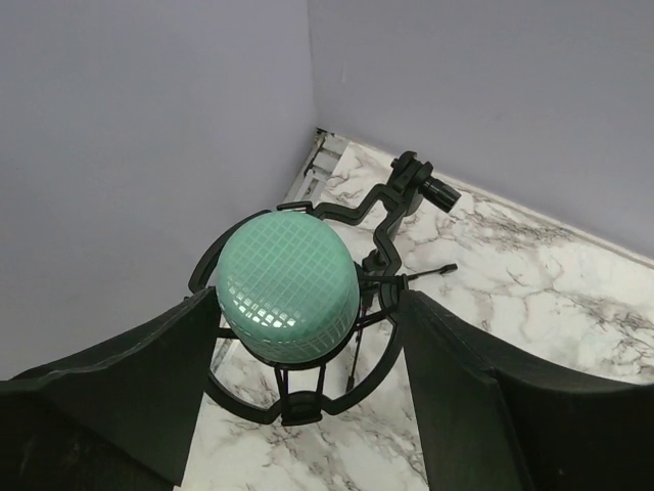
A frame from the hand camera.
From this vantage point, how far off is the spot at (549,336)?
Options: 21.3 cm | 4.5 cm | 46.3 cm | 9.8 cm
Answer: 46.3 cm
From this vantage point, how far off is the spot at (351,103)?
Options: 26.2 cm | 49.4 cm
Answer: 49.4 cm
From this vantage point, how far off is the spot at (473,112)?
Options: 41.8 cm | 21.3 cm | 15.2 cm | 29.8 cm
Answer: 41.8 cm
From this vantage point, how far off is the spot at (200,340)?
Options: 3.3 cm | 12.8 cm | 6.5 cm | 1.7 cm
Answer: 12.8 cm
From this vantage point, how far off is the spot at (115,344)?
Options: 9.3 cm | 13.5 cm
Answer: 9.3 cm
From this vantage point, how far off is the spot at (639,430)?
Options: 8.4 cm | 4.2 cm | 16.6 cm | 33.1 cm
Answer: 4.2 cm
